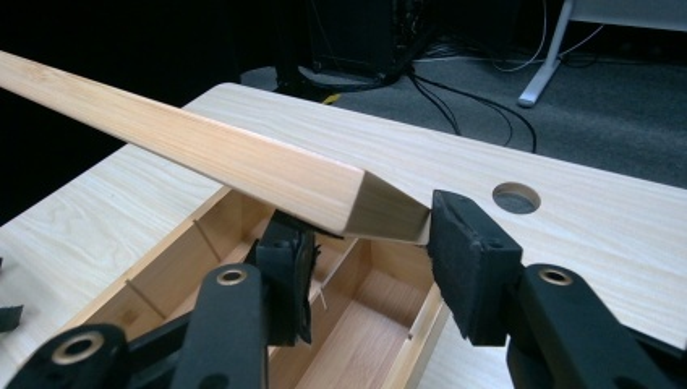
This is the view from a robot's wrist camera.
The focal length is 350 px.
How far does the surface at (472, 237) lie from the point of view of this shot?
~7.4 cm

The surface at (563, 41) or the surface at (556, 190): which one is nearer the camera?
the surface at (556, 190)

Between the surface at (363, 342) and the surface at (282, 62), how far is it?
~152.5 cm

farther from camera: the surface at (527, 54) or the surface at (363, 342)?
the surface at (527, 54)

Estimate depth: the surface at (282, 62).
~160.3 cm

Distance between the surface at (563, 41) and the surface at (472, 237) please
~212.4 cm

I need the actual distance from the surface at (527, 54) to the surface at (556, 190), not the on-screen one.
~174.6 cm

